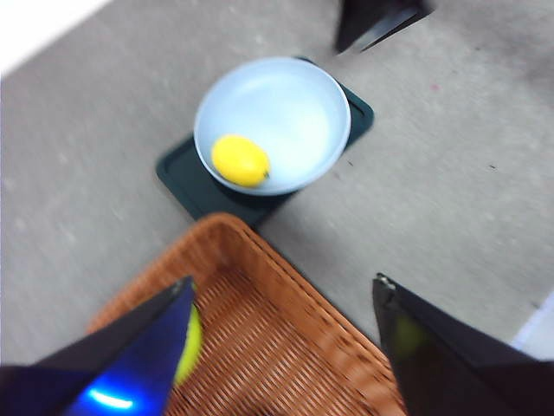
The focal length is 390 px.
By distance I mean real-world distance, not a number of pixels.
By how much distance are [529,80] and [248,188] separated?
395 millimetres

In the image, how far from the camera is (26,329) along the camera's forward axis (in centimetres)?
46.5

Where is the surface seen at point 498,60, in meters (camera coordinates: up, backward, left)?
(0.202, -0.538, -0.292)

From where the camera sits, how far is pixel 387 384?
0.340 m

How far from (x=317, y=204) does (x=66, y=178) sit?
1.160 ft

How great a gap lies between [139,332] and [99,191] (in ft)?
1.625

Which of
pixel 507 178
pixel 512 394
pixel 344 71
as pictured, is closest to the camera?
pixel 512 394

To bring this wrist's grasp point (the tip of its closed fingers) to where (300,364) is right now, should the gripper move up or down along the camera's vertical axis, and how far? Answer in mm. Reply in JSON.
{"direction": "down", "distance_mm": 130}

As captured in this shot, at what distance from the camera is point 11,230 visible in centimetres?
52.7

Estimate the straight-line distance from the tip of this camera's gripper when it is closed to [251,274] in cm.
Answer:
30.7

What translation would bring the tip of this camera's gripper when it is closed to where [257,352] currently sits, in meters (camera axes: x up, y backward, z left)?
(-0.122, -0.274, 0.027)

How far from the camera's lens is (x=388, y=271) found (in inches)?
17.15

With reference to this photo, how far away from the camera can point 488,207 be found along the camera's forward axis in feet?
1.480

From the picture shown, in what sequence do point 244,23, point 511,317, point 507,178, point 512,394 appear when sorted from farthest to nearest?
point 244,23, point 507,178, point 511,317, point 512,394

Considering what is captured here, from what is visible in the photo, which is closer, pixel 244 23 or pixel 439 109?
pixel 439 109

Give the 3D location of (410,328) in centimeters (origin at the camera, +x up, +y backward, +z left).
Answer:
(-3.1, -10.2, -3.3)

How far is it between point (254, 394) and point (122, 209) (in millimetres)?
289

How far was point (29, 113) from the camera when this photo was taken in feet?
2.015

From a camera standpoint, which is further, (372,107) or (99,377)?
(372,107)

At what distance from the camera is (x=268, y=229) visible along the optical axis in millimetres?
477

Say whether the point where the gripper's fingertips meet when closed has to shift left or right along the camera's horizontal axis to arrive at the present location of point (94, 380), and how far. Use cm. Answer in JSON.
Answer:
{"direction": "left", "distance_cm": 3.6}

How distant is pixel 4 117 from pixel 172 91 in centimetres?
27.4

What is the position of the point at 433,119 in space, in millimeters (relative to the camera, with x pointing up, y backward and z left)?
(116, -512, -194)

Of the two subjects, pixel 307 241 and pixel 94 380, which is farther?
pixel 307 241

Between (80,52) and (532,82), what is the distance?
68.6 cm

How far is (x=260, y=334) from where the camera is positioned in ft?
1.361

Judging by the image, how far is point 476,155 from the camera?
0.481 metres
